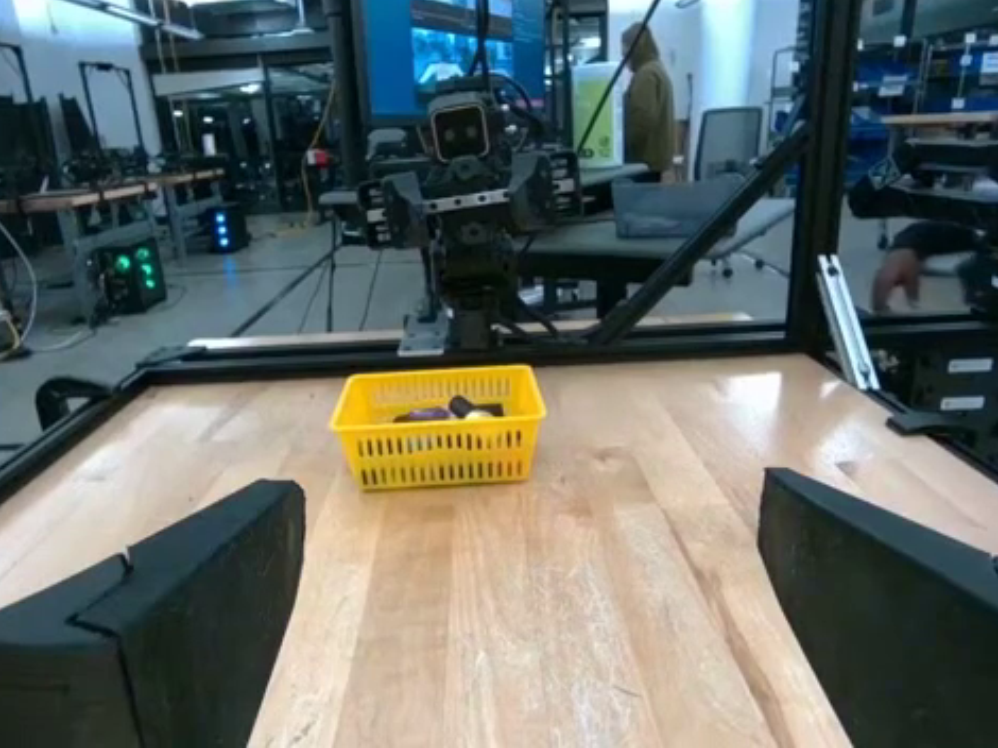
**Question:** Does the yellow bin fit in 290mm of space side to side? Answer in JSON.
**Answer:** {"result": true}

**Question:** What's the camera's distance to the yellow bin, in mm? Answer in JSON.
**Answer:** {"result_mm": 489}

